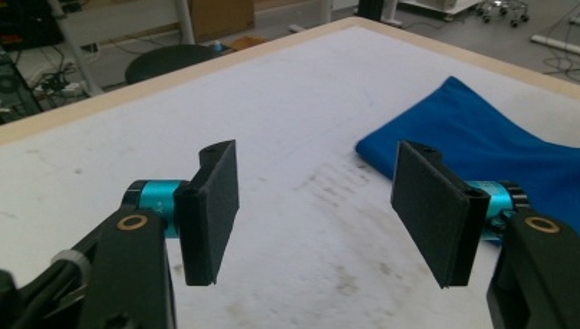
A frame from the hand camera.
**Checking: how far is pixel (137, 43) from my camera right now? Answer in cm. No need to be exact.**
Approximately 213 centimetres.

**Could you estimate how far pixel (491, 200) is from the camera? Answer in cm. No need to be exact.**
Looks like 8 centimetres.

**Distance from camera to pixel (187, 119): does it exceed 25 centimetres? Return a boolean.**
true

